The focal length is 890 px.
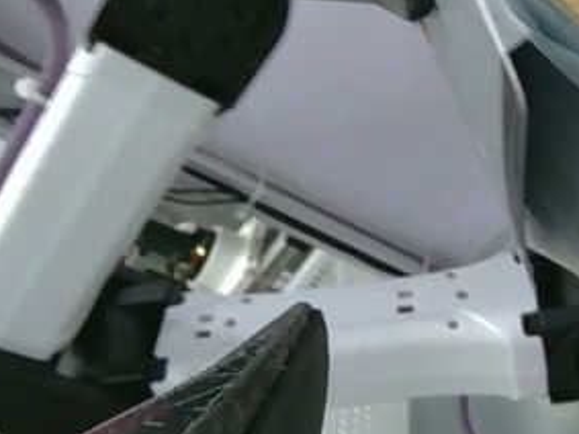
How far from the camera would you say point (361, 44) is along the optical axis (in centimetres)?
70.7

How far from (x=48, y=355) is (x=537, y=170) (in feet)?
1.169

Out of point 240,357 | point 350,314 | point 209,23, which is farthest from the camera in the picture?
point 350,314

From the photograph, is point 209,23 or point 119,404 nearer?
point 209,23

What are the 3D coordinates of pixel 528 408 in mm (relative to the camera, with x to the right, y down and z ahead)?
(182, 147, 657)

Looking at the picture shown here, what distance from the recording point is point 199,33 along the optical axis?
34.0 centimetres

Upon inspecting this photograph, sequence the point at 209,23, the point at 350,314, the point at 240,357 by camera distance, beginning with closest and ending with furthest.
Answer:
the point at 240,357 → the point at 209,23 → the point at 350,314

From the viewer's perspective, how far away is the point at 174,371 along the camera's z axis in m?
0.461

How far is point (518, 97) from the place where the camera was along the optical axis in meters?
0.111

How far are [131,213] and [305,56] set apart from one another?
0.353 m

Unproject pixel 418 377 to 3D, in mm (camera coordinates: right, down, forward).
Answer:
(65, 80, 442)

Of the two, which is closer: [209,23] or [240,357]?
[240,357]

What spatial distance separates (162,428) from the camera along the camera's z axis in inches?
3.76

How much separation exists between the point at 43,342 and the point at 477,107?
1.133 feet

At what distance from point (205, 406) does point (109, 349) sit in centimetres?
37.7

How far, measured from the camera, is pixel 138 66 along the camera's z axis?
34.8 centimetres

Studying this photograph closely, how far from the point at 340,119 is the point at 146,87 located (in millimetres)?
415

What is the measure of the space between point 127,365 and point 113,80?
165 millimetres

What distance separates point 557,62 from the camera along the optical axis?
0.107 metres

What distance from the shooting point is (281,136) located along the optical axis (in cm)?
77.2

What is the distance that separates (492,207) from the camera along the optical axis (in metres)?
0.800

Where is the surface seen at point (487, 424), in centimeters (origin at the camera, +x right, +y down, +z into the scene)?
(15.9, 16.8, 70.1)
